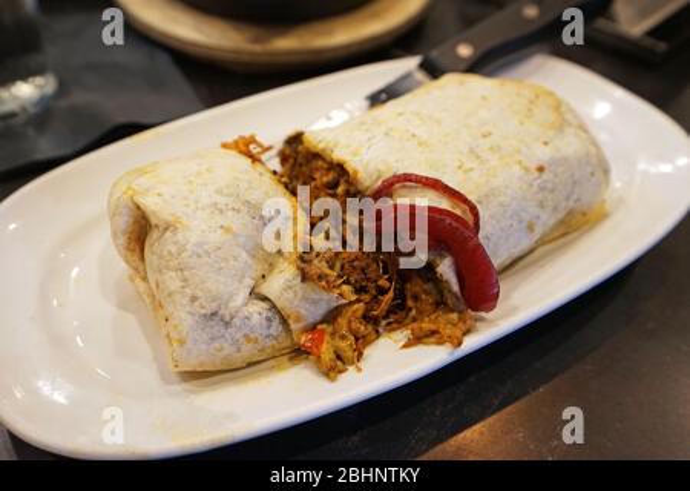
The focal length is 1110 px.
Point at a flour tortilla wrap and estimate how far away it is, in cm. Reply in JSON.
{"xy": [482, 157], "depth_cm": 42.2}
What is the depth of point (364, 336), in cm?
39.3
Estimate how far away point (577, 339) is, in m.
0.418
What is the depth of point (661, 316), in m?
0.433
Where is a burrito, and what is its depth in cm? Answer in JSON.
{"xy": [358, 295], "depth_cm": 39.9}
